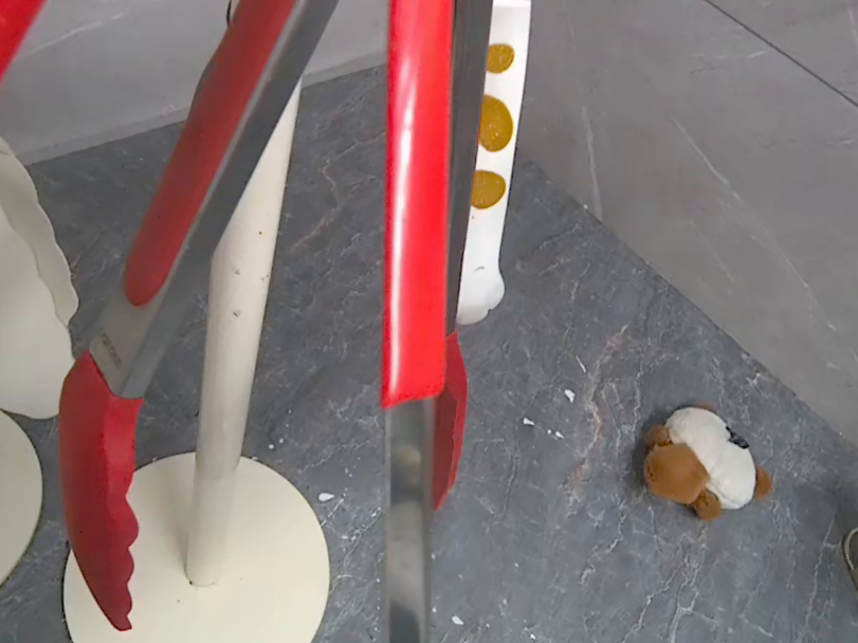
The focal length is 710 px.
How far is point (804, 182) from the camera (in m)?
0.589
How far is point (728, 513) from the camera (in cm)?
51.2
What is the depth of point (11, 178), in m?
0.228
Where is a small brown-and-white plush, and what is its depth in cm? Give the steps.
Pixel: (704, 473)
Edges: (672, 500), (737, 435)
Span in the image = sqrt((737 - 672)^2 + (500 - 435)^2) = 92 px
Real span: about 6.5 cm
Depth = focal length * real span / span in the image = 710 * 6.5 / 92 = 50.2 cm
